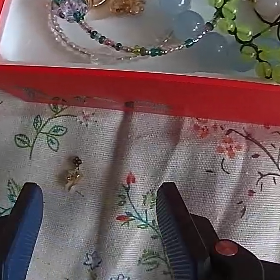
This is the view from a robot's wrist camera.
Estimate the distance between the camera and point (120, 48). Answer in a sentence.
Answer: The scene depth at point (120, 48) is 10.2 cm.
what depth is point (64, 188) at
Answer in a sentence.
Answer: Point (64, 188) is at a depth of 14.5 cm.
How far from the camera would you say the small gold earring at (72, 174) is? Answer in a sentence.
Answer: From the look of it, the small gold earring at (72, 174) is 14.6 cm from the camera.
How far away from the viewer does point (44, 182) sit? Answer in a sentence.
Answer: Point (44, 182) has a depth from the camera of 14.6 cm.
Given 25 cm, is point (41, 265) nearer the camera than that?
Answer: Yep
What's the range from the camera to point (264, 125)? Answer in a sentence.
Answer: Point (264, 125) lies at roughly 13.6 cm from the camera.
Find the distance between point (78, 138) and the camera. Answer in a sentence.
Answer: Looking through the camera, point (78, 138) is about 14.9 cm away.
